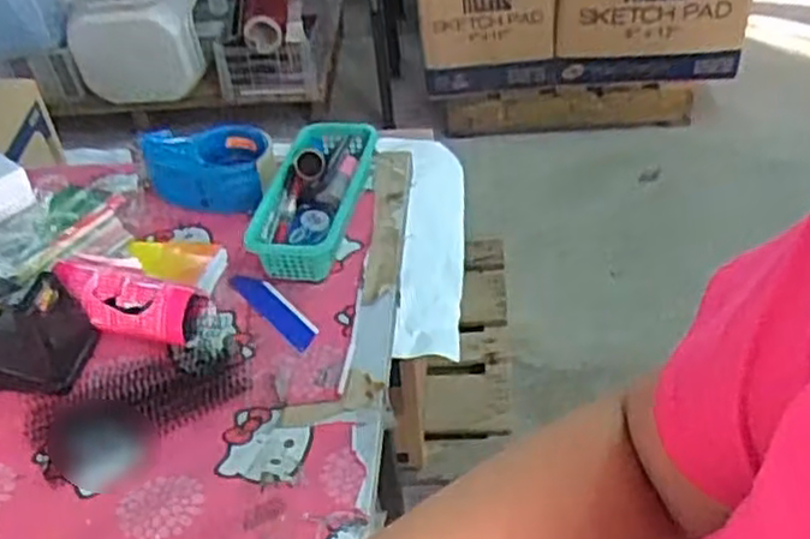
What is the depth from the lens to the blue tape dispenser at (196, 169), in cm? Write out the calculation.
Edges: (139, 154), (269, 154)
Actual size across the view ≈ 14.2 cm
Apparent size = 269 − 139 = 130 px
Focal length ≈ 840 px
Depth = focal length × actual size / apparent size = 840 × 14.2 / 130 = 91.8 cm
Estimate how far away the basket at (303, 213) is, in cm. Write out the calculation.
Edges: (344, 123), (278, 280)
Actual size across the view ≈ 18.0 cm
Apparent size = √((344 − 278)² + (280 − 123)²) = 170 px
Depth = focal length × actual size / apparent size = 840 × 18.0 / 170 = 88.9 cm
